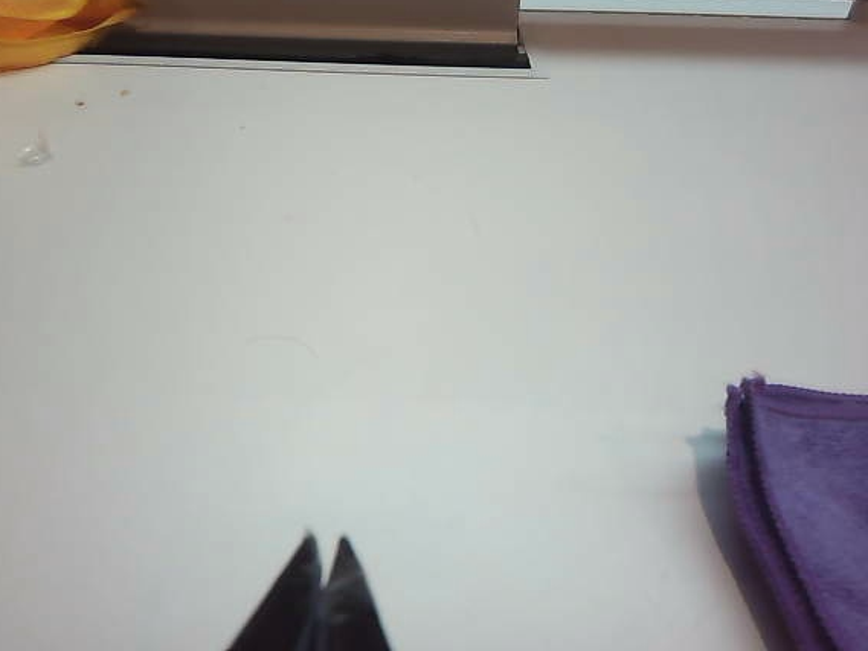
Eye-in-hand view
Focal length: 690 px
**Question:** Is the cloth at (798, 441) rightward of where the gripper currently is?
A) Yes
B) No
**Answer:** A) Yes

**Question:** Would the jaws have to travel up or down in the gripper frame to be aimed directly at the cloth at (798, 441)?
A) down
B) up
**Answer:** A) down

